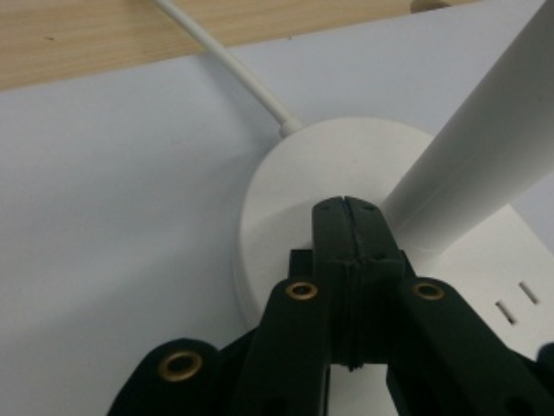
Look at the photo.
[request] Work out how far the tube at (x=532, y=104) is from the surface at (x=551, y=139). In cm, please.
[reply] 0.8 cm
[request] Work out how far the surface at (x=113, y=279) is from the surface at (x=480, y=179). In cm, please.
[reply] 11.5 cm
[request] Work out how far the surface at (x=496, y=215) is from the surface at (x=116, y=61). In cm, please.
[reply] 19.5 cm
